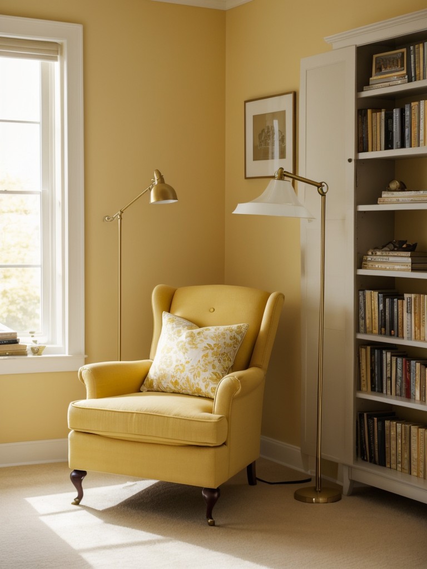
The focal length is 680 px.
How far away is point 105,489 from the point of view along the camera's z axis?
342cm

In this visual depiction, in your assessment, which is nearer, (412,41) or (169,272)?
(412,41)

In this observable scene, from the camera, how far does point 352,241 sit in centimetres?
327

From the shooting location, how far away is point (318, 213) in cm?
348

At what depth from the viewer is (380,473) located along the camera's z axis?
124 inches

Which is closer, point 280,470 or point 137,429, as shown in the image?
point 137,429

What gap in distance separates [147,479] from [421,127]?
2.16m

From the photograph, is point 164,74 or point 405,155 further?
point 164,74

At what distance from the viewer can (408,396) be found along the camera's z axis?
3.10m

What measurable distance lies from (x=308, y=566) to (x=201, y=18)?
125 inches

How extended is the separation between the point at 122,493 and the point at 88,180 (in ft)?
5.74

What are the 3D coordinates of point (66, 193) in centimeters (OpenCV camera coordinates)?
(-84, -52, 389)

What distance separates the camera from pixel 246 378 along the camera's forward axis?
3.12m

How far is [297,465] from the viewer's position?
3814 millimetres

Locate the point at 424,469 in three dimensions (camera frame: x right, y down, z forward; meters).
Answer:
(0.94, 0.82, 3.04)

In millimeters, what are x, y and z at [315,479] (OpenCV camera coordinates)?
(528, 1012, 3537)

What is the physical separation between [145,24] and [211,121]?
69 centimetres

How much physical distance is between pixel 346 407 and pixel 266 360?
0.46 metres

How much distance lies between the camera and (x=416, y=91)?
3104 millimetres

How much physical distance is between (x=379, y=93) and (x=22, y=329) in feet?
7.69

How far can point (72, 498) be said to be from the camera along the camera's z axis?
329 cm
